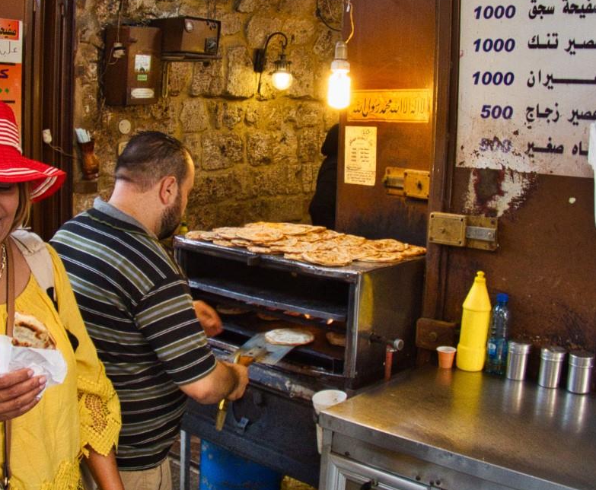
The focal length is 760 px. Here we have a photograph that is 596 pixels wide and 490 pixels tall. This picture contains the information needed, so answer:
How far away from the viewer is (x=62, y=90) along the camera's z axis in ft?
17.6

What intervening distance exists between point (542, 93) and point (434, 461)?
4.95 ft

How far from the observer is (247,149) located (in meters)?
6.66

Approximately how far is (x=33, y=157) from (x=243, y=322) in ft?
8.07

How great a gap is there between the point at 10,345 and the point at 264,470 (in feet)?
7.90

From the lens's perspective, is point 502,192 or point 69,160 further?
point 69,160

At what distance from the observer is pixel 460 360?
3.39 meters

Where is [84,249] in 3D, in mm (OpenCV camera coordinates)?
(-776, 15, 2704)

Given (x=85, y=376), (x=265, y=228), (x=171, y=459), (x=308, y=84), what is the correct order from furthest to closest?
(x=308, y=84)
(x=171, y=459)
(x=265, y=228)
(x=85, y=376)

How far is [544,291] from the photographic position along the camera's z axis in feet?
10.5

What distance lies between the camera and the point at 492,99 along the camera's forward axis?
322 centimetres

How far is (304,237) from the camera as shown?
380 cm

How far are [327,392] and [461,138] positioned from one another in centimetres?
123

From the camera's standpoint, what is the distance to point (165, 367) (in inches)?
106

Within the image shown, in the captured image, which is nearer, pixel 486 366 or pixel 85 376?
pixel 85 376

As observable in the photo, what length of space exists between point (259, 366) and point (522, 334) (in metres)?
1.15

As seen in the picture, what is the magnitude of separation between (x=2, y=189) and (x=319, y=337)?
1.94 metres

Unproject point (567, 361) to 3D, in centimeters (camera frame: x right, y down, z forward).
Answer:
(107, 46, 316)

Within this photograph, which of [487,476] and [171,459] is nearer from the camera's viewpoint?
[487,476]

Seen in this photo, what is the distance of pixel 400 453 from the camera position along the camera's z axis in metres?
2.69

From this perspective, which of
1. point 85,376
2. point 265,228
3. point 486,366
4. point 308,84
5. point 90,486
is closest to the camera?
point 85,376

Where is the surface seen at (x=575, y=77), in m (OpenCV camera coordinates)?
(1.07, -0.66, 3.01)

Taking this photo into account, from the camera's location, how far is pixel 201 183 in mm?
6273
